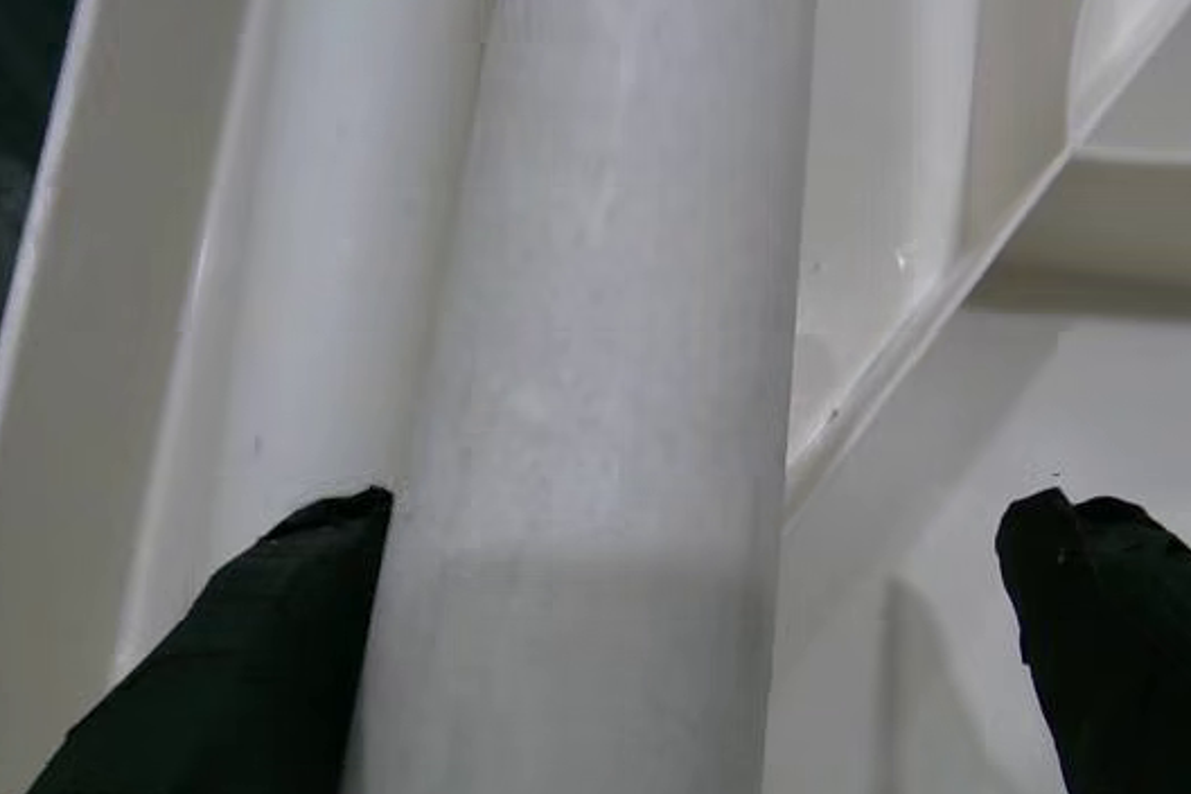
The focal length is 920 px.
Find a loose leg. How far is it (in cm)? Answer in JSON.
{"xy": [601, 486], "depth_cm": 7.5}
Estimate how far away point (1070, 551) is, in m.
0.087
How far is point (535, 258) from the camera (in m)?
0.080
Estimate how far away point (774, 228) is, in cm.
8.4
